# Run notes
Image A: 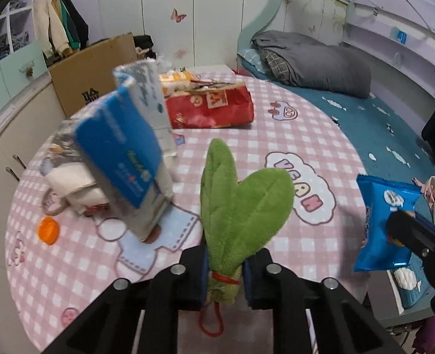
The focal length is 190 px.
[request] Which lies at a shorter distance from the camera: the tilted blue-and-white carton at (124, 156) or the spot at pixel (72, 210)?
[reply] the tilted blue-and-white carton at (124, 156)
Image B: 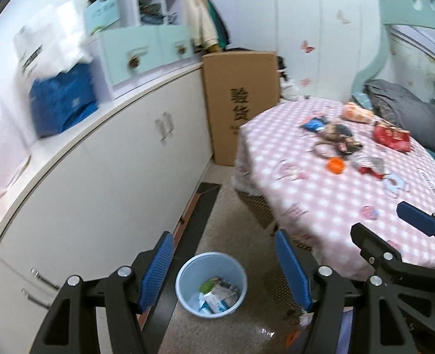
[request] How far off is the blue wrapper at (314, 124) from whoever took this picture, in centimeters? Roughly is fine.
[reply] roughly 37 cm
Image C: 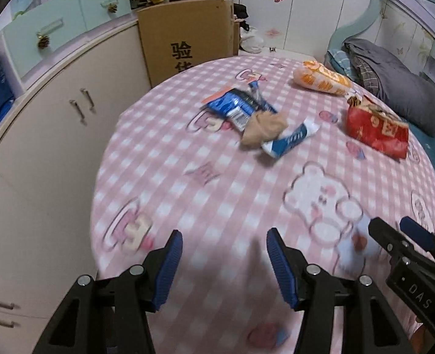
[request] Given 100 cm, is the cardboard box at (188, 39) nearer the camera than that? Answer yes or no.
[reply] yes
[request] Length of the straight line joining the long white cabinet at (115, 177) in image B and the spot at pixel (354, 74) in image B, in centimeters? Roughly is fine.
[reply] roughly 199 cm
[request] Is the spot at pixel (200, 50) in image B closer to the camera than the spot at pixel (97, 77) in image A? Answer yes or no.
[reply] no
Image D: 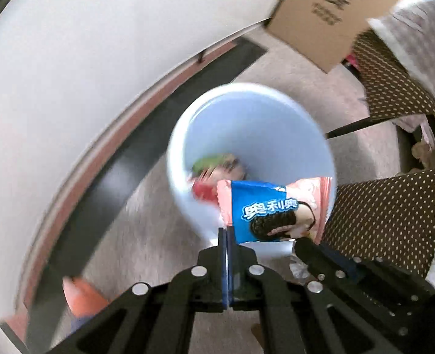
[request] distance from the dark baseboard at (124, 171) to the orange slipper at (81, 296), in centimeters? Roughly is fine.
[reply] roughly 34 cm
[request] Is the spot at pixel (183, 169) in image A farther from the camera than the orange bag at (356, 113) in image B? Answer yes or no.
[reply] no
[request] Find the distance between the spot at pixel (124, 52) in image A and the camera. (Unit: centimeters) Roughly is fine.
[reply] roughly 71 cm
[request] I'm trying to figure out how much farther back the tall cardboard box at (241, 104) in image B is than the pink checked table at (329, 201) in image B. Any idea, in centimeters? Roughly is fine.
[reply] roughly 89 cm
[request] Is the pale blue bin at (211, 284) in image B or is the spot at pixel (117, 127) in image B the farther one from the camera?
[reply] the pale blue bin at (211, 284) in image B
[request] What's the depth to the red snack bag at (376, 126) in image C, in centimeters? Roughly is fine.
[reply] roughly 19 cm
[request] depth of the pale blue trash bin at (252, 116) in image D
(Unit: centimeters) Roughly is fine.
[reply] roughly 31 cm
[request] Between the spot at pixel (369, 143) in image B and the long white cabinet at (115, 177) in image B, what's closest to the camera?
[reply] the spot at pixel (369, 143) in image B
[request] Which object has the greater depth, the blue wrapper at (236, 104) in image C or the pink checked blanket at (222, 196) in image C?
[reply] the blue wrapper
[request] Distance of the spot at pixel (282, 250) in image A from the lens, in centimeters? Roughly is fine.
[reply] roughly 14 cm
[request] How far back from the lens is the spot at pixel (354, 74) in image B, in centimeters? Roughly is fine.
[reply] roughly 122 cm
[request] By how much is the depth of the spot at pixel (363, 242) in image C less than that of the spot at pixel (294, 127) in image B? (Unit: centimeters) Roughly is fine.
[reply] 26 cm
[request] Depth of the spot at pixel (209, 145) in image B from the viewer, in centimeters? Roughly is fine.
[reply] roughly 138 cm
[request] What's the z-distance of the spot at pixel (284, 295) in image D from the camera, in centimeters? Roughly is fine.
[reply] roughly 6 cm
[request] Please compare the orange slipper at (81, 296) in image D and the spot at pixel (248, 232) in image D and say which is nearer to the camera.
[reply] the spot at pixel (248, 232) in image D
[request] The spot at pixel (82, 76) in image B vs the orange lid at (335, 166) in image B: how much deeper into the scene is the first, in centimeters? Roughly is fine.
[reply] roughly 19 cm
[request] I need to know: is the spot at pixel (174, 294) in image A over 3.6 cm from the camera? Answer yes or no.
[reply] yes
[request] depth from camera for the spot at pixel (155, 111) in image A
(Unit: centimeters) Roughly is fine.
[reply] roughly 13 cm
